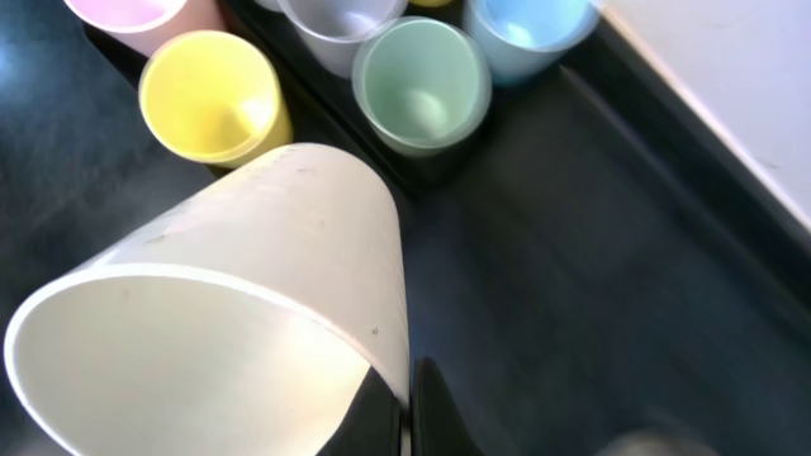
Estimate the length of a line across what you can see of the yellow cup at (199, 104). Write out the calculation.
Real size ≈ 7.7 cm
Edges: (149, 128), (274, 69)
Apparent size = sqrt((274 - 149)^2 + (128 - 69)^2) = 138 px
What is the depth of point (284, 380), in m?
0.129
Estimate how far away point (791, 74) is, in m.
0.235
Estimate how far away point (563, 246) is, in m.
0.329
